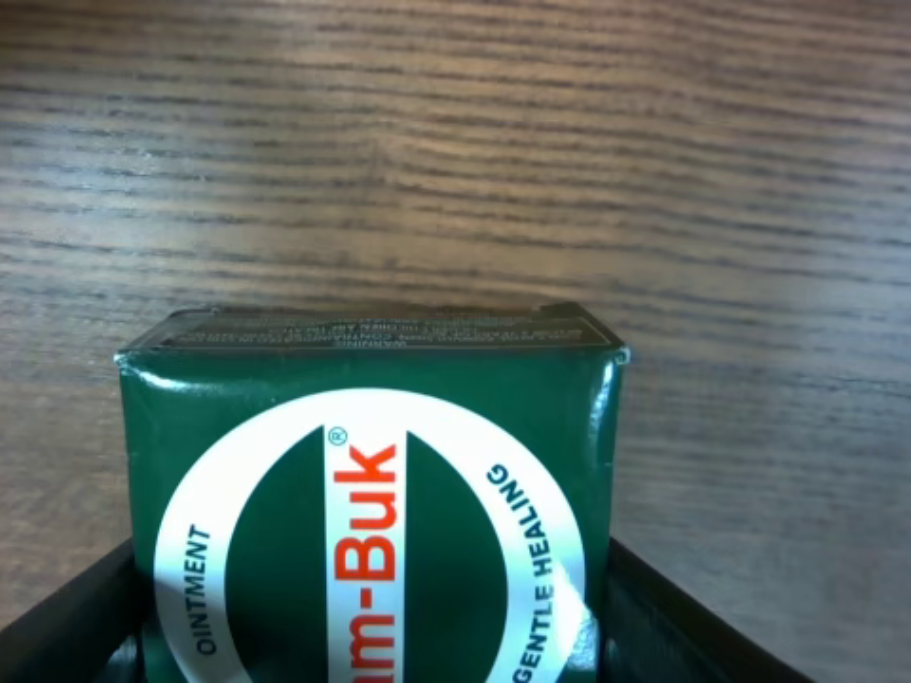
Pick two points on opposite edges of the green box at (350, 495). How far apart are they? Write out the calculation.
True size ≈ 6.1 cm
Edge pixels: (132, 499), (610, 492)
Size in the image = √((610 − 132)² + (499 − 492)²) = 478 px
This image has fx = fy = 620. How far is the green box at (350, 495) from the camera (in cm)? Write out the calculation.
Distance = focal length × true size / size in the image = 620 × 6.1 / 478 = 7.9 cm
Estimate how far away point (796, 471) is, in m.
0.108
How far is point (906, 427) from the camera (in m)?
0.106
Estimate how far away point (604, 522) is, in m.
0.079
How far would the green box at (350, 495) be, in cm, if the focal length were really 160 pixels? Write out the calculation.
Distance = focal length × true size / size in the image = 160 × 6.1 / 478 = 2.0 cm
